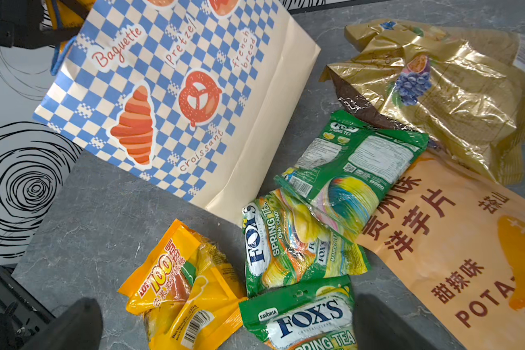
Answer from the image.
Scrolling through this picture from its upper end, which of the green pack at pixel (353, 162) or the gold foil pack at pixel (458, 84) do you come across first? The gold foil pack.
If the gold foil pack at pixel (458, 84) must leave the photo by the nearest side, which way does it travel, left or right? Right.
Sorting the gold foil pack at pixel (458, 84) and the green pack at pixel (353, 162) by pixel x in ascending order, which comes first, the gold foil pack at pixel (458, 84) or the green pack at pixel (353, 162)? The green pack.
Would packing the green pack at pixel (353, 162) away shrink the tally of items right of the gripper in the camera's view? Yes.
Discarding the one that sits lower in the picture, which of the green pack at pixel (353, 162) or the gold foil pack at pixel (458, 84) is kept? The gold foil pack.
